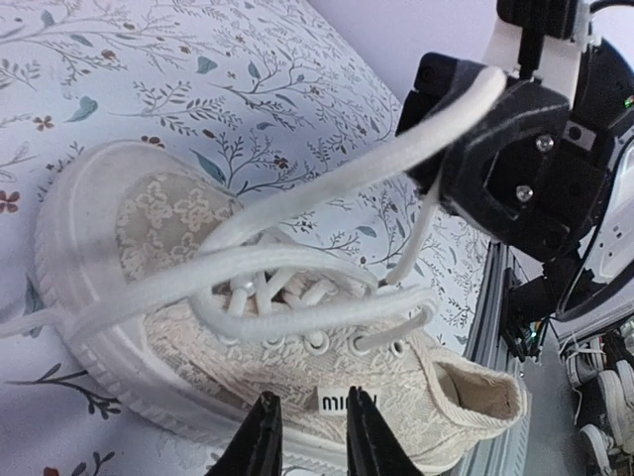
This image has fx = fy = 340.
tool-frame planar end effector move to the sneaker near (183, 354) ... left: 4.1 cm / up: 1.3 cm
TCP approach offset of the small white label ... 1.0 cm
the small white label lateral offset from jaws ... right: 0.6 cm
